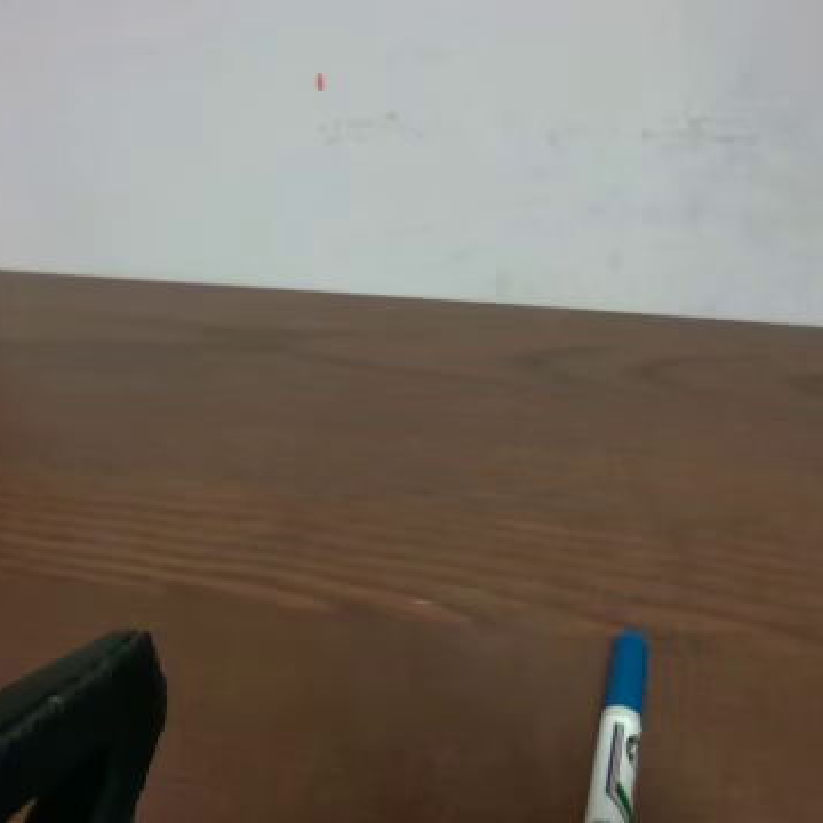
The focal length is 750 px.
> If this photo were flipped vertically, would the blue cap at <629, 648> appear on the right or left side of the gripper?
(1) right
(2) left
(1) right
> If the left and right halves of the photo were swapped, would the blue cap at <629, 648> end up in the right half?
(1) yes
(2) no
(2) no
